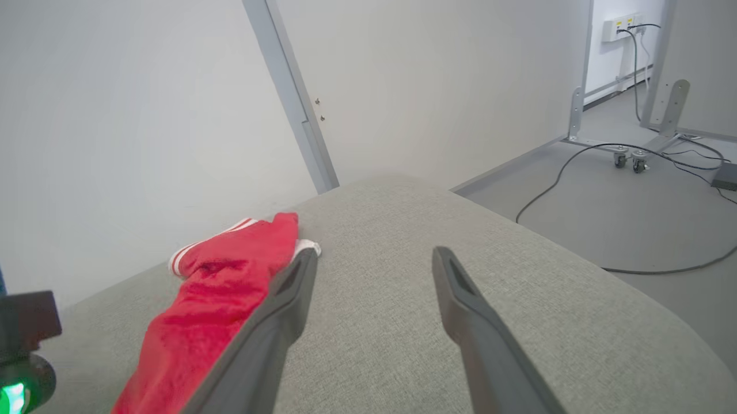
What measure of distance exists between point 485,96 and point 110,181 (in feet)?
2.972

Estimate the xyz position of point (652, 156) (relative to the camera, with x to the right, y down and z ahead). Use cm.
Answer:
(101.9, -17.6, 98.4)

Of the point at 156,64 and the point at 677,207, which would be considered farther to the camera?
the point at 677,207

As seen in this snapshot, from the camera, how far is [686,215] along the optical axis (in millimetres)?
746

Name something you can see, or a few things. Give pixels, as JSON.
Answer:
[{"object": "garment", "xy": [224, 276]}]

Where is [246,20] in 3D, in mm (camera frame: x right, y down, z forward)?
(-209, -320, 486)

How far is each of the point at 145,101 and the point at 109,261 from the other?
293mm

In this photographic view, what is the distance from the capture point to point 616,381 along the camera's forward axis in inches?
6.55

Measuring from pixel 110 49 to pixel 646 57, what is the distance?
208.1 centimetres

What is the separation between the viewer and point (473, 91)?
31.89 inches

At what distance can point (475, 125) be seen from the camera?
86.1 cm

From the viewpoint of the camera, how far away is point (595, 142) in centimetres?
111.7

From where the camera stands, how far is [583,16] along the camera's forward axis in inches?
35.87

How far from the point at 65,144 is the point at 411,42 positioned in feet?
2.254

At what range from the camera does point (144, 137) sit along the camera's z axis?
470 mm

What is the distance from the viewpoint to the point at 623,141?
107.7 centimetres

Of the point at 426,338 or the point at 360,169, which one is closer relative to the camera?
the point at 426,338

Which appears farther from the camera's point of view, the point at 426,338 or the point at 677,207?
the point at 677,207
